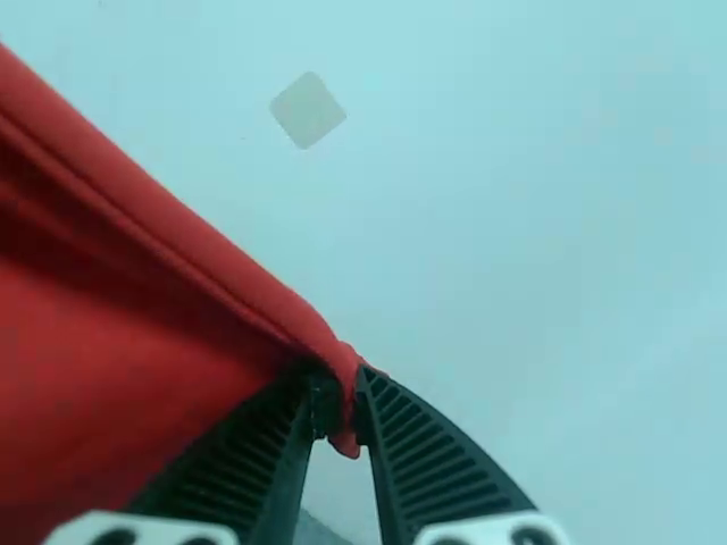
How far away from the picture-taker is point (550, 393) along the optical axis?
0.575m

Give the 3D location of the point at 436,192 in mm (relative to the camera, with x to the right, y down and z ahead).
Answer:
(62, -81, 515)

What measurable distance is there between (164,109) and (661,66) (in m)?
0.472

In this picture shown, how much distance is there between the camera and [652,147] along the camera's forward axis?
18.66 inches

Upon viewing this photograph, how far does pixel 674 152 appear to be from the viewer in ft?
1.552

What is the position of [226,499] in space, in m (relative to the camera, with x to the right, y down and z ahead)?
(-0.024, 0.036, 0.082)

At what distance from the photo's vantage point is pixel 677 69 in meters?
0.450

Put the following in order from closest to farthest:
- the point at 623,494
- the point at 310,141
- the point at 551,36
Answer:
the point at 551,36
the point at 310,141
the point at 623,494

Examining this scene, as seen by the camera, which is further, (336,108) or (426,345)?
(426,345)

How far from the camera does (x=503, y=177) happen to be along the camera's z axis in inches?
19.73

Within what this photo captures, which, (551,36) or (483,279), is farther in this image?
(483,279)

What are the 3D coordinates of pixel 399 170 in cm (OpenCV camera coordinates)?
(2.5, -10.3, 51.3)

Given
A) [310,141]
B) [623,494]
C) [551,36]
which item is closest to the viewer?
[551,36]

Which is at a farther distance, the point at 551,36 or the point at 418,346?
the point at 418,346

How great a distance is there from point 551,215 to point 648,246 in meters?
0.099

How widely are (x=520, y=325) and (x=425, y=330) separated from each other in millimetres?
103

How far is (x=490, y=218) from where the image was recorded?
51.6cm

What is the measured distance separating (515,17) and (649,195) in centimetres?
20.8

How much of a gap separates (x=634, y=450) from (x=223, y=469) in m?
0.618

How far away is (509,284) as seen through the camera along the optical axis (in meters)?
0.537

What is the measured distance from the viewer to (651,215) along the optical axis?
495 millimetres

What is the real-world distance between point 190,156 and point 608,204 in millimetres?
424

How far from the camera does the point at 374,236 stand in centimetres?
53.9
